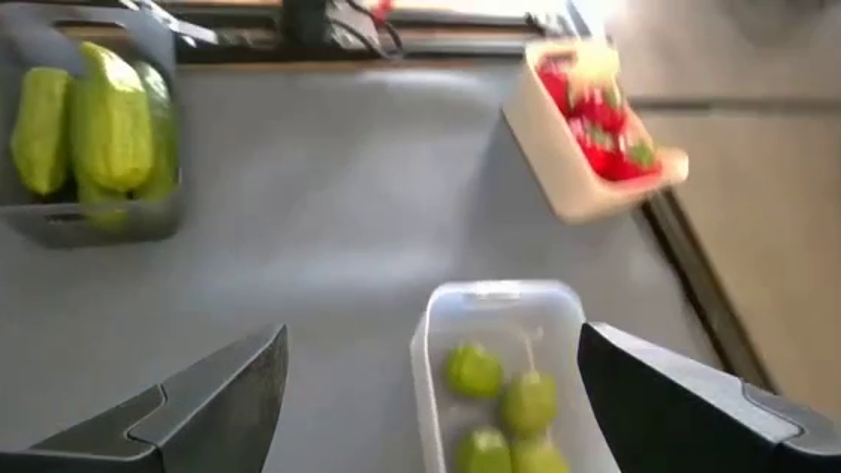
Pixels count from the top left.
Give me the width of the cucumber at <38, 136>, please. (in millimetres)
Around 40mm.

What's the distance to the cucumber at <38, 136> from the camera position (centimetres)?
Around 39.2cm.

